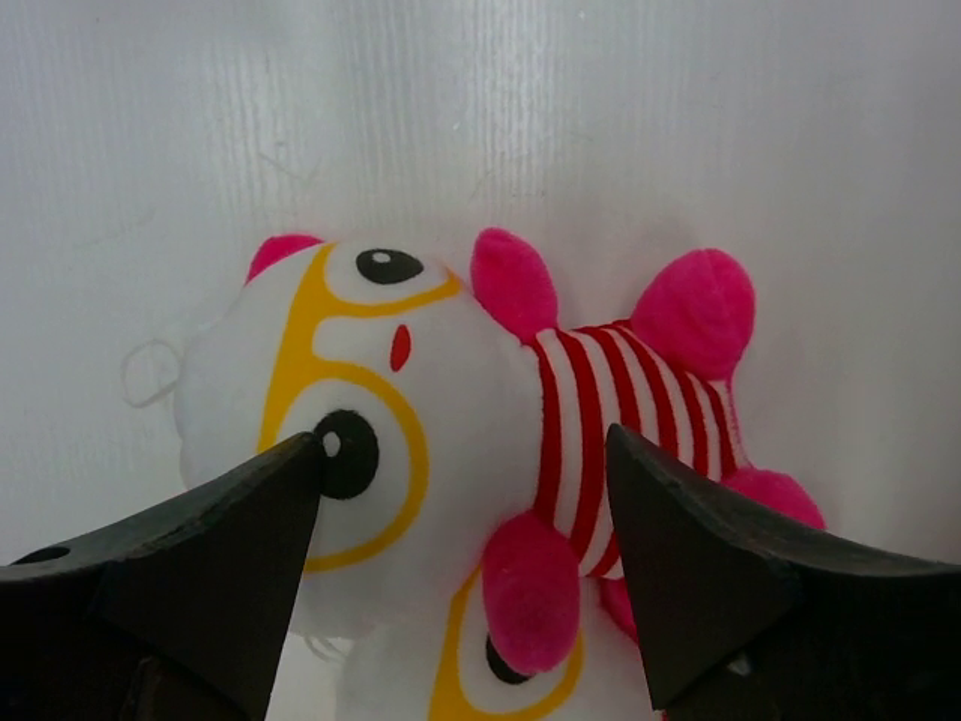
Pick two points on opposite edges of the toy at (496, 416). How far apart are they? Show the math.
Real span ≈ 13.1 cm
Edges: (490, 230), (505, 659)
Span in the image = √((505 - 490)² + (659 - 230)²) = 429 px
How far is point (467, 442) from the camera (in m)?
0.16
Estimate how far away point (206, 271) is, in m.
0.23
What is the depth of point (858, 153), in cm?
22.5
